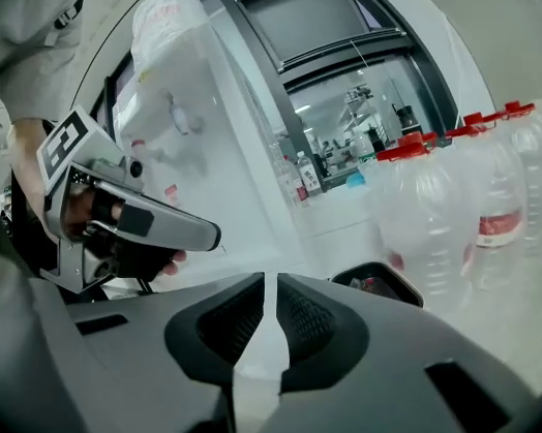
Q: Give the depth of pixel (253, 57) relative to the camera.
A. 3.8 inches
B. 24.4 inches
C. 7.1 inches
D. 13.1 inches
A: B.
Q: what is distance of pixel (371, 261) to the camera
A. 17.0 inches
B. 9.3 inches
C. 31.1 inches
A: A.
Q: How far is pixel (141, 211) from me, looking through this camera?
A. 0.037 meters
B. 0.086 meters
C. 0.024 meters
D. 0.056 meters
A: B.
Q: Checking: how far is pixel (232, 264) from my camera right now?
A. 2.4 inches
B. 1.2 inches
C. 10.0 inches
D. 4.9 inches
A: C.
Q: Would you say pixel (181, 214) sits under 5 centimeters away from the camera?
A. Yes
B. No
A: B.
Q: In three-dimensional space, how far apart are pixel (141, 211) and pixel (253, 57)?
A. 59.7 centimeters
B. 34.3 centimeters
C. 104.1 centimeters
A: C.
